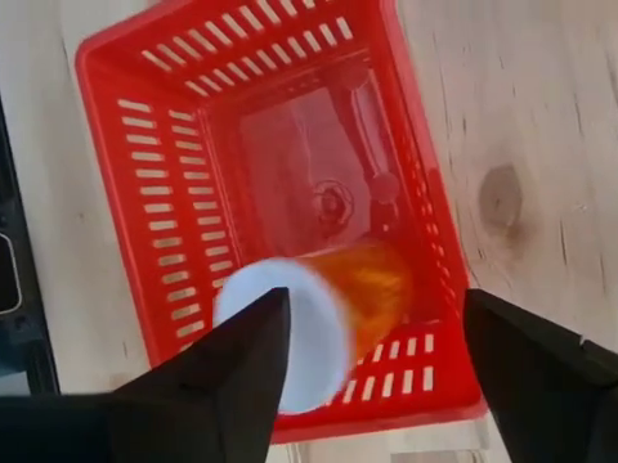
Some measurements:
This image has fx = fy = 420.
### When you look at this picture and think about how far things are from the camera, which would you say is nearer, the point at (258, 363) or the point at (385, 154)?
The point at (258, 363).

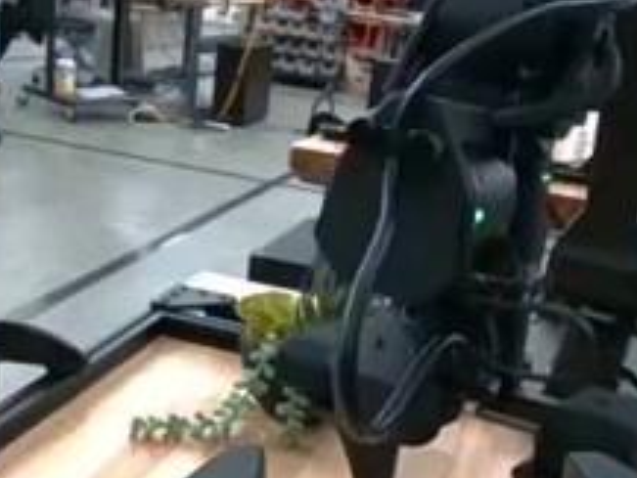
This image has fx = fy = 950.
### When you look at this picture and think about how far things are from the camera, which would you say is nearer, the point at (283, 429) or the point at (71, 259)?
The point at (283, 429).

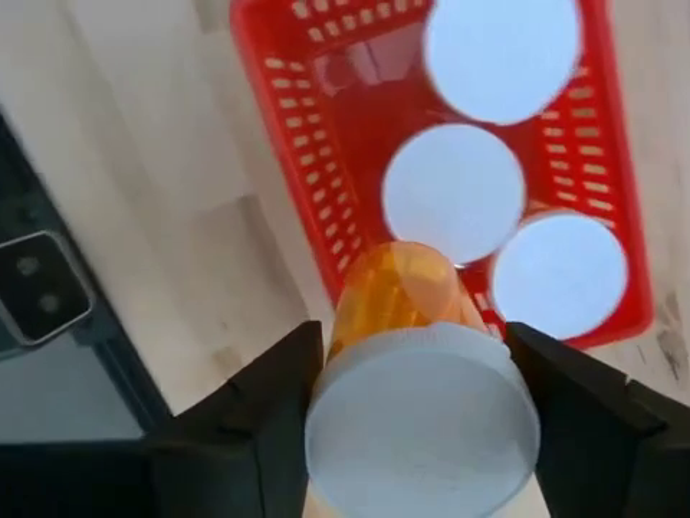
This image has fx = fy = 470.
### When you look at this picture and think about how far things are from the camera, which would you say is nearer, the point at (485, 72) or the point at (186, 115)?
The point at (485, 72).

